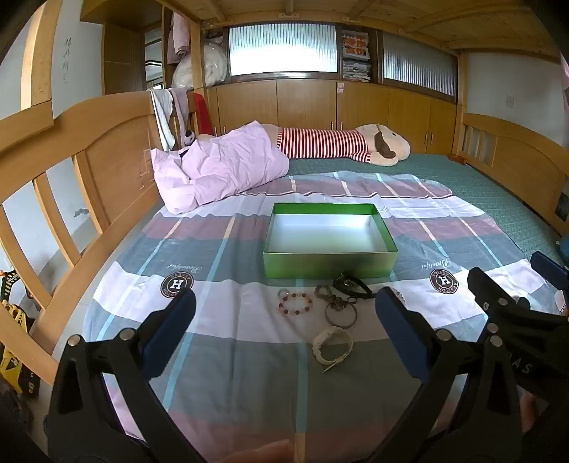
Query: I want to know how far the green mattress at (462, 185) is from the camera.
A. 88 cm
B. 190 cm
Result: A
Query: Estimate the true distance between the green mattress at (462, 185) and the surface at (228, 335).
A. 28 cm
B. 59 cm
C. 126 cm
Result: C
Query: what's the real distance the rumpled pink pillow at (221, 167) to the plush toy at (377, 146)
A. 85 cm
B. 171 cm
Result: A
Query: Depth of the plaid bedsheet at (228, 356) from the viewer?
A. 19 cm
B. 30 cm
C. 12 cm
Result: B
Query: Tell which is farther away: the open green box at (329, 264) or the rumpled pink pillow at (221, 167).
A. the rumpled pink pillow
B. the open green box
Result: A
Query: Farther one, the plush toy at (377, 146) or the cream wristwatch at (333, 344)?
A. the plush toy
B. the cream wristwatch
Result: A
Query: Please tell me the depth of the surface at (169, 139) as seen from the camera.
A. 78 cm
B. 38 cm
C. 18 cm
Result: A
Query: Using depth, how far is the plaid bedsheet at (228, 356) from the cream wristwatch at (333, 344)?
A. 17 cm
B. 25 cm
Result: A
